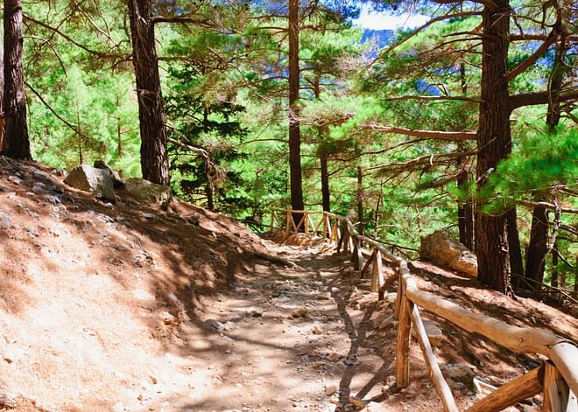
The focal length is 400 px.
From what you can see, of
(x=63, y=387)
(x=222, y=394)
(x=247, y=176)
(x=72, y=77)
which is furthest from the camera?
(x=247, y=176)

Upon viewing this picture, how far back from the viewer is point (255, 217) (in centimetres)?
2069

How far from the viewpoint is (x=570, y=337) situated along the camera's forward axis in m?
7.23

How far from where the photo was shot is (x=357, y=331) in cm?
486

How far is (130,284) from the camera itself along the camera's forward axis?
4641 mm

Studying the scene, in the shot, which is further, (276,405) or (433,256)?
(433,256)

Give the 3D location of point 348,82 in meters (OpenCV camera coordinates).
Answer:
(1.44, -3.01, 9.74)

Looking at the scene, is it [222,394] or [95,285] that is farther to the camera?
[95,285]

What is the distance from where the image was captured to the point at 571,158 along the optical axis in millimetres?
3701

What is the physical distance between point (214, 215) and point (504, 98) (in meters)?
6.73

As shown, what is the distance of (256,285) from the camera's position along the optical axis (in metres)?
6.88

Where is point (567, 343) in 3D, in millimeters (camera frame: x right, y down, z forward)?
(1152, 568, 1650)

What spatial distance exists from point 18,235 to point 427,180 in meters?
9.10

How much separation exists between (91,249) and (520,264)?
9.69 m

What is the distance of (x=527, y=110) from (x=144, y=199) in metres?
11.0

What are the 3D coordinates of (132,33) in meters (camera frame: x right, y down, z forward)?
(-3.02, -3.33, 7.72)

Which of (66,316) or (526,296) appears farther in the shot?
(526,296)

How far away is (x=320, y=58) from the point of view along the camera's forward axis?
13469 mm

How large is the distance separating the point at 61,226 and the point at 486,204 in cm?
564

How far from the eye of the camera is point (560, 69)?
22.9 ft

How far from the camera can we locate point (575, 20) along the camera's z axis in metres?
6.07

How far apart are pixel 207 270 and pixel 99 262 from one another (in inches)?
78.6

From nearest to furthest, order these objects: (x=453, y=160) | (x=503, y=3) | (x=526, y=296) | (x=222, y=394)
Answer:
1. (x=222, y=394)
2. (x=503, y=3)
3. (x=526, y=296)
4. (x=453, y=160)
